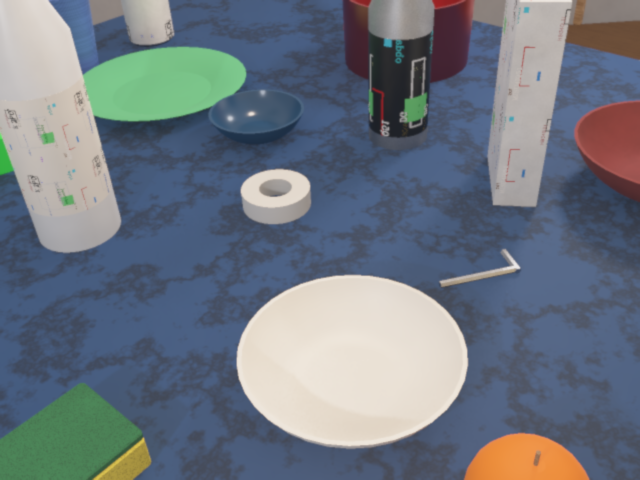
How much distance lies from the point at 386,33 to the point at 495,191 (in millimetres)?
187

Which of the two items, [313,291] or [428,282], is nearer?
[313,291]

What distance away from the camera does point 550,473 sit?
0.356m

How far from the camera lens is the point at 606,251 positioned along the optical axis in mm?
596

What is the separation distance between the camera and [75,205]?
1.974 feet

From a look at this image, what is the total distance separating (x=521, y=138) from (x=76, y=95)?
38.0cm

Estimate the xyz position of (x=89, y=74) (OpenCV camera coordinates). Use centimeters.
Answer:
(-30.0, -21.5, 89.9)

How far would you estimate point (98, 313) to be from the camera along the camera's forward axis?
22.09 inches

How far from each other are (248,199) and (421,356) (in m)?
0.241

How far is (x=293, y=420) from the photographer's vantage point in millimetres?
452

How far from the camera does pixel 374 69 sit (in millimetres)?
708

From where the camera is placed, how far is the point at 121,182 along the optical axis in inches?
28.33

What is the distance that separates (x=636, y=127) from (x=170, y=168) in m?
0.490

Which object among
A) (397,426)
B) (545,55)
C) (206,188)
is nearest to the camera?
(397,426)

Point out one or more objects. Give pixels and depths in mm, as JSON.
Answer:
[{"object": "bowl", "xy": [352, 361], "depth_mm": 502}]

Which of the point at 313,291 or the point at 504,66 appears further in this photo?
the point at 504,66

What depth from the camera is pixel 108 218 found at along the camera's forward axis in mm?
634

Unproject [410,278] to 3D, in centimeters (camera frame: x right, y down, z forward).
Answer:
(7.6, 3.2, 57.9)
